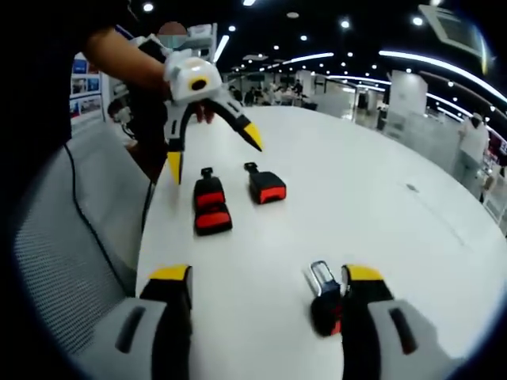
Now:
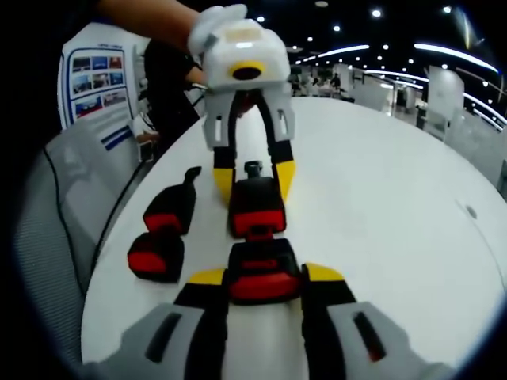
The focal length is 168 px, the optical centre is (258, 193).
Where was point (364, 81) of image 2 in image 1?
[326, 86]
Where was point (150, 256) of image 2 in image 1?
[217, 215]
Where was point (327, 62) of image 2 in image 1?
[290, 68]
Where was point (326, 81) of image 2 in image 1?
[289, 88]
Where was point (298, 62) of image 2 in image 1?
[262, 69]
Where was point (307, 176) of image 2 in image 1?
[288, 170]
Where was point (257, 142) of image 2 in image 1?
[245, 149]
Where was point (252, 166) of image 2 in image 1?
[252, 166]
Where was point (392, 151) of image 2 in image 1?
[346, 152]
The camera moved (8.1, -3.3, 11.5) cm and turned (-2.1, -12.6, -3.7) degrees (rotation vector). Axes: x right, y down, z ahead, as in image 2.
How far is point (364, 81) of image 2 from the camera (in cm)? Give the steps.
Match in image 1: (326, 86)
Lens distortion: too large to triangulate
Depth: about 366.5 cm
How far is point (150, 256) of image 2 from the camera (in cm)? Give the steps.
Match in image 1: (217, 215)
Lens distortion: too large to triangulate
Depth: about 10.8 cm
